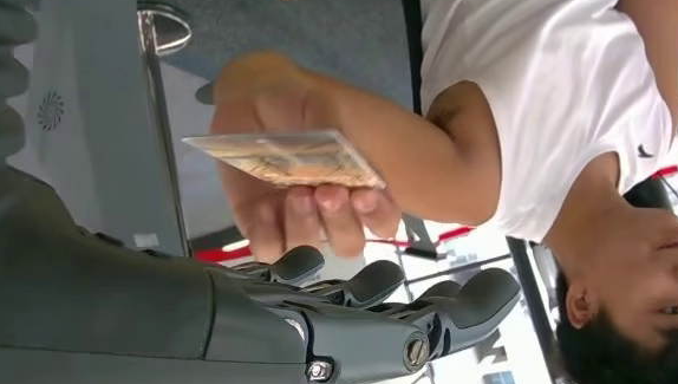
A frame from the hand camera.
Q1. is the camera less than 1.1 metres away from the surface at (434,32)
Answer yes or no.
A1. Yes

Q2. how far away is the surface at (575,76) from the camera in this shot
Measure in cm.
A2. Around 62.5 centimetres.

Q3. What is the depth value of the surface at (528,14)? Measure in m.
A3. Maybe 0.627 metres.

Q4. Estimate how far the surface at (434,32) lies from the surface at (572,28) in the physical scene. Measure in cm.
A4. I get 18.2 centimetres.

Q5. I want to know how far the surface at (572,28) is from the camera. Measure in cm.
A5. 62.2 centimetres from the camera.

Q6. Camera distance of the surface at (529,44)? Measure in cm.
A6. Roughly 60.8 centimetres from the viewpoint.

